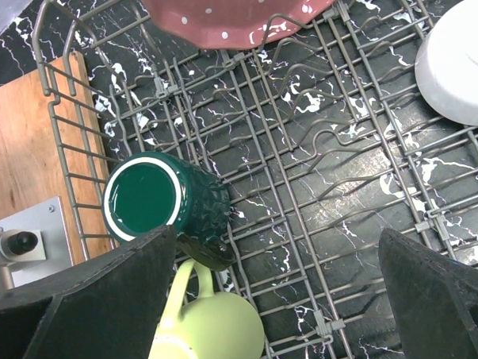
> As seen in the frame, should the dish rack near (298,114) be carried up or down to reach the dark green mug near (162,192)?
Down.
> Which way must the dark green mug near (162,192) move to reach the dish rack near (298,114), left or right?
Right.
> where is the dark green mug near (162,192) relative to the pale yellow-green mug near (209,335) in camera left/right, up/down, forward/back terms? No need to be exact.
Left 4 cm; up 10 cm; forward 2 cm.
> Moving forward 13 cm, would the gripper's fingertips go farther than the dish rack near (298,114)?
No.
